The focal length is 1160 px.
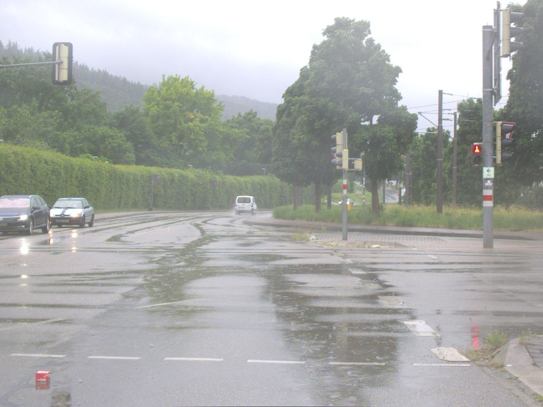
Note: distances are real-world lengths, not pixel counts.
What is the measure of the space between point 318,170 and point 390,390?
55.4 metres

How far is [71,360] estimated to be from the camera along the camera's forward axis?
33.8 feet

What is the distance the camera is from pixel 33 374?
370 inches

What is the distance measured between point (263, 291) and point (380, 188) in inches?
1516

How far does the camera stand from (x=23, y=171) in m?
62.8

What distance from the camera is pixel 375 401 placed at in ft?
27.0

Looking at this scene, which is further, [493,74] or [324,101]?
[324,101]

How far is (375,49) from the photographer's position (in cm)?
5298

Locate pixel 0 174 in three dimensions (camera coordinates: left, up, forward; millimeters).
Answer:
(13434, 1435, 57507)

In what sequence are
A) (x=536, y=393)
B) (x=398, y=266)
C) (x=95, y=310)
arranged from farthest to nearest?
(x=398, y=266), (x=95, y=310), (x=536, y=393)

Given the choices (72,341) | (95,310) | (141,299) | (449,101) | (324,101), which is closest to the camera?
(72,341)

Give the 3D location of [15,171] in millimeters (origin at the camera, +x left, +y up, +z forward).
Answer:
(13355, 1650, 60617)

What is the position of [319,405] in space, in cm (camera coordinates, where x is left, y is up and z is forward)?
(-34, -141, 817)

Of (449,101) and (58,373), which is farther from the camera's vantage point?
(449,101)

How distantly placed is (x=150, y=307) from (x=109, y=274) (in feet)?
17.7

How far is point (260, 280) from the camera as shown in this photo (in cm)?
1929

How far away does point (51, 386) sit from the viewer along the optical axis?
8956 millimetres

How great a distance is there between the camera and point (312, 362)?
401 inches

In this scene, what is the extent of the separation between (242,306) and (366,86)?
3811 centimetres

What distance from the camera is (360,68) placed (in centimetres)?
5257

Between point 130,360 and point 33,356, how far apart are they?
3.02 ft

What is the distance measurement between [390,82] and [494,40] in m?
21.0

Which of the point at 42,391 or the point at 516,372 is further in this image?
the point at 516,372
